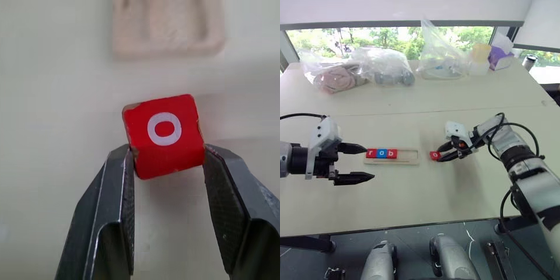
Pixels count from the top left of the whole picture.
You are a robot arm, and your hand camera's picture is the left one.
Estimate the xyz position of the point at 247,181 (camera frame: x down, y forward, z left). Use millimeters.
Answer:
(12, 67, -32)

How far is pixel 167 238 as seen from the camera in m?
0.092

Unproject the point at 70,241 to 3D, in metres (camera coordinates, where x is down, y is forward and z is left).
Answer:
(0.026, 0.058, 0.017)

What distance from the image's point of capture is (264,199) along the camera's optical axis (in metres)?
0.062

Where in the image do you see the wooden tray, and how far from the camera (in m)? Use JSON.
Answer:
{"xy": [167, 29], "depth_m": 0.118}

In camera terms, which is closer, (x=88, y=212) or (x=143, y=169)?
(x=88, y=212)

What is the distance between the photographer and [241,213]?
0.196ft

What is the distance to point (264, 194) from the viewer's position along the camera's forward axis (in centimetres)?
6.3

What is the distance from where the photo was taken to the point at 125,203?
0.216 feet

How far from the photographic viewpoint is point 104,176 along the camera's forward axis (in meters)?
0.073

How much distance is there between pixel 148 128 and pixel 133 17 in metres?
0.065

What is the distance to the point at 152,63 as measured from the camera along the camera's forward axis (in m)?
0.118

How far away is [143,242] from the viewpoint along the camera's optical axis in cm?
9.4

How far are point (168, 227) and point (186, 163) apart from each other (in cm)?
2.8

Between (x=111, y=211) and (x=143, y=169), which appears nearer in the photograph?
(x=111, y=211)

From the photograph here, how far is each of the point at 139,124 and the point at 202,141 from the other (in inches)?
1.08

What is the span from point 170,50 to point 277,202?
0.285 ft
